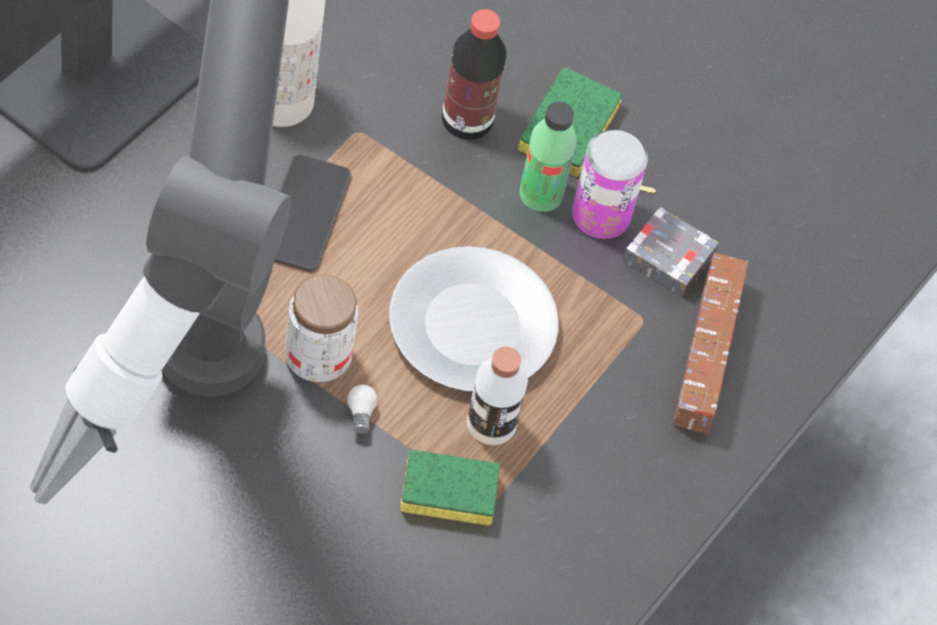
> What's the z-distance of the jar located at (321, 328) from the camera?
2.96 metres.
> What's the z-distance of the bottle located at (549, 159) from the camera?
3.12 metres.
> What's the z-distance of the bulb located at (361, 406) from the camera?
3.02 metres.
